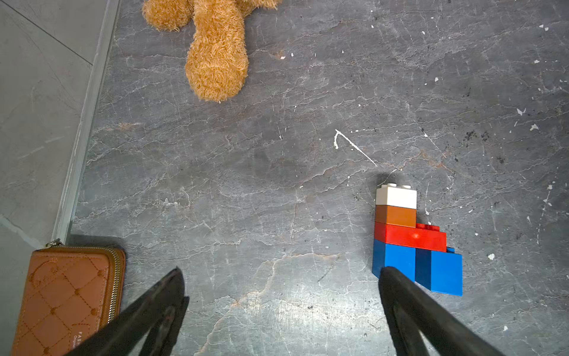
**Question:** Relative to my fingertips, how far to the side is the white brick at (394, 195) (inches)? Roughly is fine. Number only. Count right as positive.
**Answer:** 5

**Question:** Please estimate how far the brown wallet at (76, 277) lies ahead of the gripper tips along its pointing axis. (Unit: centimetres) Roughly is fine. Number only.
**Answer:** 9

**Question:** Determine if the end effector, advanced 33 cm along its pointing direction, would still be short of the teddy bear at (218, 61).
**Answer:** no

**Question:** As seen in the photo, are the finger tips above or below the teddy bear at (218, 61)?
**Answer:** below

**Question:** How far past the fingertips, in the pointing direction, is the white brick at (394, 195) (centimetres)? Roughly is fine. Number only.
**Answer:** 12

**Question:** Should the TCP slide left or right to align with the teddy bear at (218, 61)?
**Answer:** left

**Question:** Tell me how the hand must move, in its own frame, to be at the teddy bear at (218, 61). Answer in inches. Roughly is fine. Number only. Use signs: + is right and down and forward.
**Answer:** [-3, -4, 8]

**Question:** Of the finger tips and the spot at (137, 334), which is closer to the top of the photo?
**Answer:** the finger tips

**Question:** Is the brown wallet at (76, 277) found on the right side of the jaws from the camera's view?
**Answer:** no

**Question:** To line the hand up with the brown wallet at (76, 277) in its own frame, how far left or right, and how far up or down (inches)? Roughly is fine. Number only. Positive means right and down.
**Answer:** [-9, 5]

